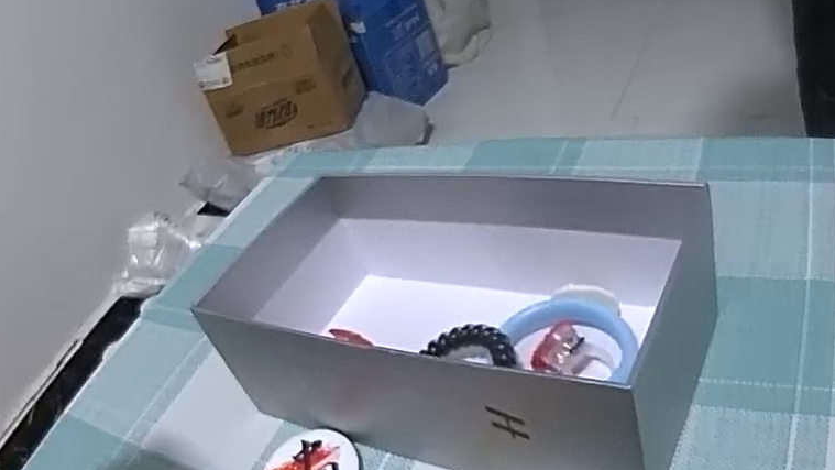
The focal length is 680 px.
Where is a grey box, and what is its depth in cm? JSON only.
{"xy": [413, 258], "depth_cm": 32.1}
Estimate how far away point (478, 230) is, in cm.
29.1
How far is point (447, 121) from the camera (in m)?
1.43
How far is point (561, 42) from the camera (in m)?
1.63
